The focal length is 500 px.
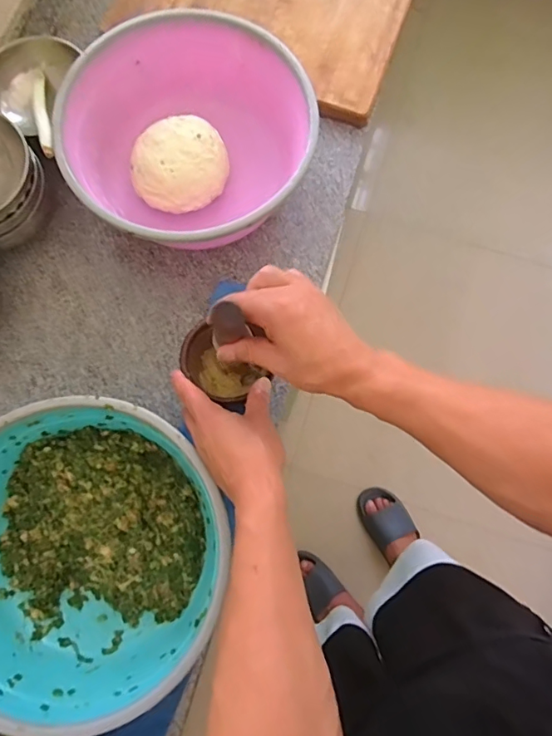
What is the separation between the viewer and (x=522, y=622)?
1.968ft

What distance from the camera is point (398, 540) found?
1.241 metres

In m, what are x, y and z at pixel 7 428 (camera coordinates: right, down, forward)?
(-0.268, 0.060, 0.501)

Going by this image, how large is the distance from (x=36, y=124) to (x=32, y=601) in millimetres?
547

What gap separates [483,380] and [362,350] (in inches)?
50.33

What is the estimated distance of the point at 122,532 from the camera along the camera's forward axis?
53.0 cm

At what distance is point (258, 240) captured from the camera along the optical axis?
655 millimetres

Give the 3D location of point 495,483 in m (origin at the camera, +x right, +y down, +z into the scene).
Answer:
(0.162, 0.085, 0.373)

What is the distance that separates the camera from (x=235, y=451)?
0.435 meters

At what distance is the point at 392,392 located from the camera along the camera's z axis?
396mm

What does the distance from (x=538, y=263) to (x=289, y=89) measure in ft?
3.694

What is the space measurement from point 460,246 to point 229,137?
106.7cm

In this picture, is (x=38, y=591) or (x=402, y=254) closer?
(x=38, y=591)

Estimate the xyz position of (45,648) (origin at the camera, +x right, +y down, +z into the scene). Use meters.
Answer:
(-0.244, 0.297, 0.533)

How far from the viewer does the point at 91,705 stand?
461 mm

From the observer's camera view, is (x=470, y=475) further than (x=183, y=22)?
No

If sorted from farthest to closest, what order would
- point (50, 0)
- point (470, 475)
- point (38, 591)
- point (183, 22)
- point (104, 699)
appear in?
point (50, 0) > point (183, 22) > point (38, 591) > point (104, 699) > point (470, 475)

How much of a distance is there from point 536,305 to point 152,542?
1.361 metres

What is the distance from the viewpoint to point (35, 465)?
535mm

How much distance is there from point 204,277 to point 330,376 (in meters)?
0.301

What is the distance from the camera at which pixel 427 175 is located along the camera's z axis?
1.539 meters

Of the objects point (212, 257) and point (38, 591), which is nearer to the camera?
point (38, 591)

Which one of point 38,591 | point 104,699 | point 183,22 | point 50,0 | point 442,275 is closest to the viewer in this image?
point 104,699
